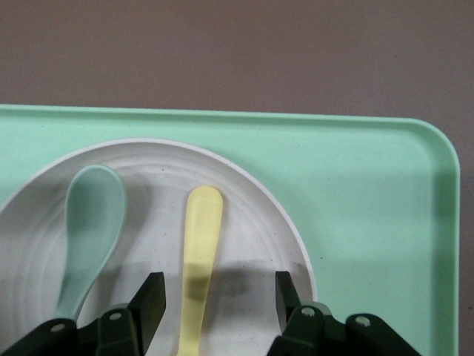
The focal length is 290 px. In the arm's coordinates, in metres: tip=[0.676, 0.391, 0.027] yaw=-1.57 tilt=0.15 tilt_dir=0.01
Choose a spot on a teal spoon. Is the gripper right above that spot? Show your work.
Teal spoon: at (90, 222)
Where the gripper would land: (221, 272)
Gap right in the picture: about -0.076 m
Gap up in the picture: about 0.035 m
Picture right, in the arm's axes = (cos(yaw), sin(yaw)) = (cos(-1.57), sin(-1.57)) = (0.001, -1.000)
Picture up, in the arm's axes = (-sin(yaw), cos(yaw)) = (1.000, 0.001)
Move = gap right * picture right + gap up * picture up = -0.076 * (0.001, -1.000) + 0.035 * (1.000, 0.001) = (0.035, 0.076) m
Goal = tip + move = (0.676, 0.391) + (0.035, 0.076) = (0.711, 0.467) m
Length of the move = sqrt(0.035^2 + 0.076^2) = 0.084 m
Lined up (within 0.02 m)? 0.084 >= 0.02, so no
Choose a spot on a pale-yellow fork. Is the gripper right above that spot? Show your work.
Pale-yellow fork: at (202, 237)
Where the gripper would land: (221, 272)
Gap right in the picture: about -0.012 m
Gap up in the picture: about 0.024 m
Picture right, in the arm's axes = (cos(yaw), sin(yaw)) = (cos(-1.57), sin(-1.57)) = (0.001, -1.000)
Picture up, in the arm's axes = (-sin(yaw), cos(yaw)) = (1.000, 0.001)
Move = gap right * picture right + gap up * picture up = -0.012 * (0.001, -1.000) + 0.024 * (1.000, 0.001) = (0.024, 0.012) m
Goal = tip + move = (0.676, 0.391) + (0.024, 0.012) = (0.700, 0.403) m
Length of the move = sqrt(0.024^2 + 0.012^2) = 0.027 m
Lined up (within 0.02 m)? 0.027 >= 0.02, so no
